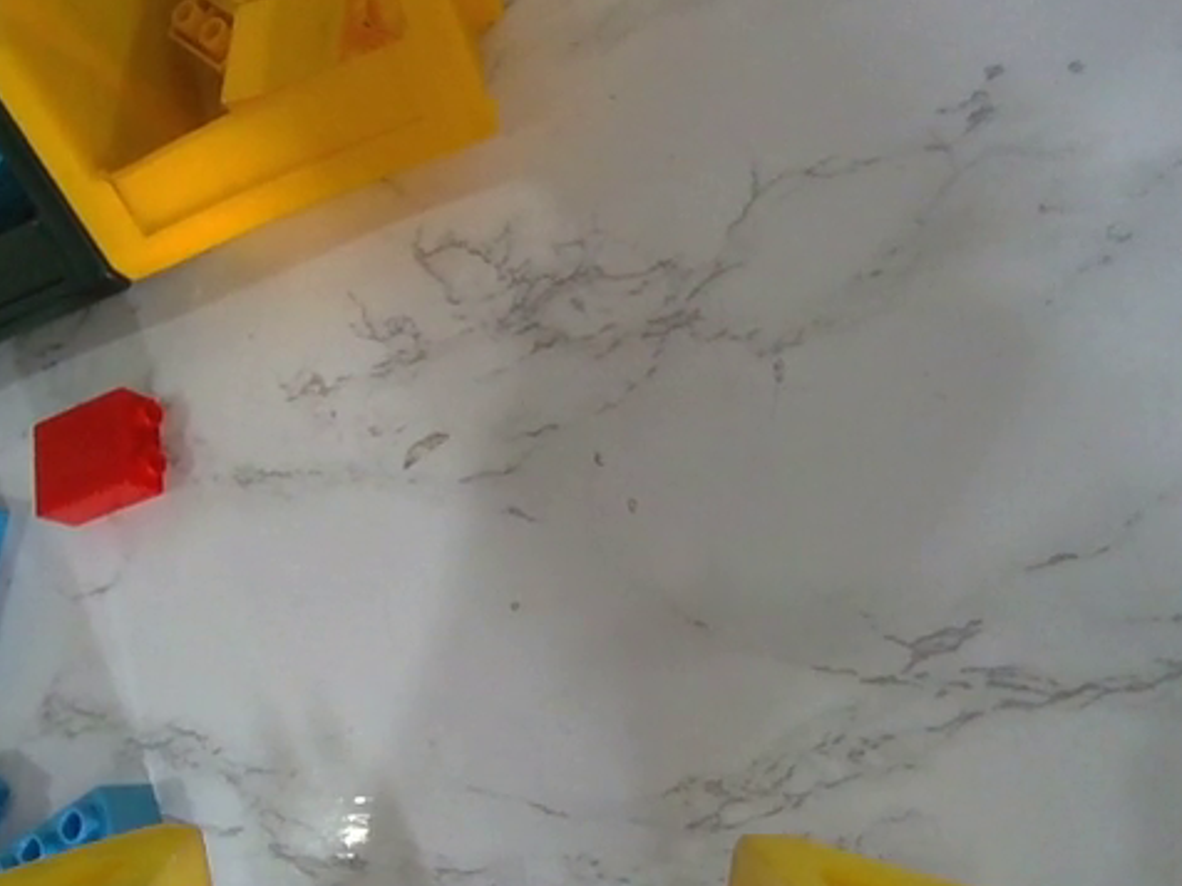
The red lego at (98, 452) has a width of 4.2 cm.
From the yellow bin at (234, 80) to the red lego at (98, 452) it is 11.4 cm.
